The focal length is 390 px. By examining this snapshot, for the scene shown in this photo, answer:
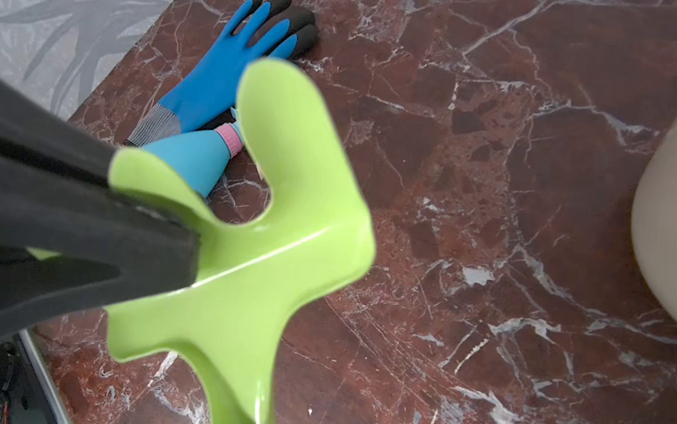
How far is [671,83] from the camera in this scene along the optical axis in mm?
340

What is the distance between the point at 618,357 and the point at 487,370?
0.247ft

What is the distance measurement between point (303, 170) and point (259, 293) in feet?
0.09

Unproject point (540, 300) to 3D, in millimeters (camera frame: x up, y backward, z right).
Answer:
(-59, -290, 137)

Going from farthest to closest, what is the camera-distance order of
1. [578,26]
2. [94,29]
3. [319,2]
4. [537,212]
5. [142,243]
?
[94,29] → [319,2] → [578,26] → [537,212] → [142,243]

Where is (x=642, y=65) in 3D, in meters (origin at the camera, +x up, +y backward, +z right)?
(0.101, -0.353, 0.228)

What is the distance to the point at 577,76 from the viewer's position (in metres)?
0.36

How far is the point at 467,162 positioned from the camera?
1.147 feet

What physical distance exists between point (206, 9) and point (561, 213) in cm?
48.5

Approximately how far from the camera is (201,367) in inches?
3.22

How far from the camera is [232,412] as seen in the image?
0.08 m

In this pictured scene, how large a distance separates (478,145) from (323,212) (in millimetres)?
297

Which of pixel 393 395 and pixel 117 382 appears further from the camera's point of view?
pixel 117 382

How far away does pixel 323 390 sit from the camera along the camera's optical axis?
29.0cm

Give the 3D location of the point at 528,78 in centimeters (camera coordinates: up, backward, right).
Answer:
(10.2, -37.1, 15.6)

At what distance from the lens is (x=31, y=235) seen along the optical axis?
0.194 feet

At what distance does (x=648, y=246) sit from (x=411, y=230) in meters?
0.14

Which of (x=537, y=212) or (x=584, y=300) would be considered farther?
(x=537, y=212)

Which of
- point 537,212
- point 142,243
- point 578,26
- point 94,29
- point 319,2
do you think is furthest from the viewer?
point 94,29

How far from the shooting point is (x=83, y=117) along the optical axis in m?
0.52

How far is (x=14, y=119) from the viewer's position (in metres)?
0.06

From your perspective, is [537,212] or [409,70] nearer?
[537,212]

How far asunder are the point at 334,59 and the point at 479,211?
22.1 cm
